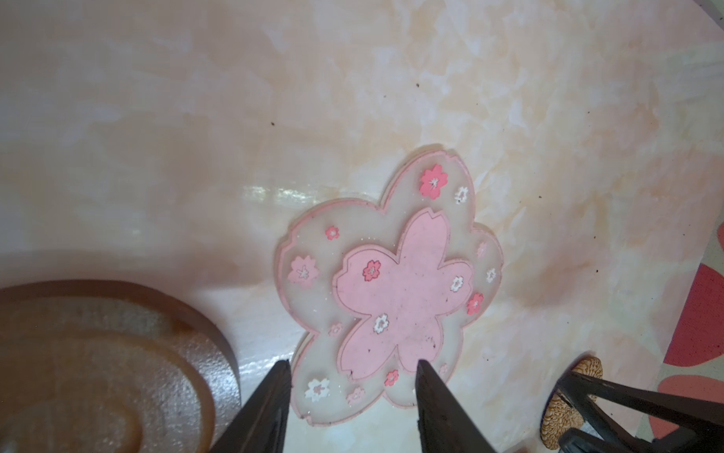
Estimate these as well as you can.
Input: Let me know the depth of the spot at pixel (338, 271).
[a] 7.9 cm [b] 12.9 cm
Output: b
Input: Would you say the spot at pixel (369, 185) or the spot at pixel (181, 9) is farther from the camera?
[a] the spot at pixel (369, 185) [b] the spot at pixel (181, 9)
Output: a
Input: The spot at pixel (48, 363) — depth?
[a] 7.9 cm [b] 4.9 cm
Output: a
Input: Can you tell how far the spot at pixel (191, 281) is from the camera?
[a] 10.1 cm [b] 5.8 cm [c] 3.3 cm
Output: a
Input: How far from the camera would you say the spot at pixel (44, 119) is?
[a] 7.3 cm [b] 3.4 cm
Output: a
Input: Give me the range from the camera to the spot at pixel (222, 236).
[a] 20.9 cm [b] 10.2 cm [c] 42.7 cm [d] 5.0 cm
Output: b
